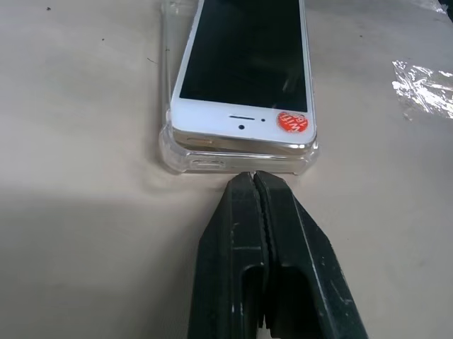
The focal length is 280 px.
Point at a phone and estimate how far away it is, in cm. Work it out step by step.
Location: (243, 91)
Edge pixels: (178, 76), (311, 76)
Apparent size = 311 − 178 = 133 px
True size ≈ 5.7 cm
Depth = focal length × true size / apparent size = 280 × 5.7 / 133 = 12.0 cm
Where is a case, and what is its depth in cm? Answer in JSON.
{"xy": [181, 158], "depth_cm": 9.7}
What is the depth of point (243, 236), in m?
0.061
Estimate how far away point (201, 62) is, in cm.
11.4
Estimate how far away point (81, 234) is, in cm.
8.5
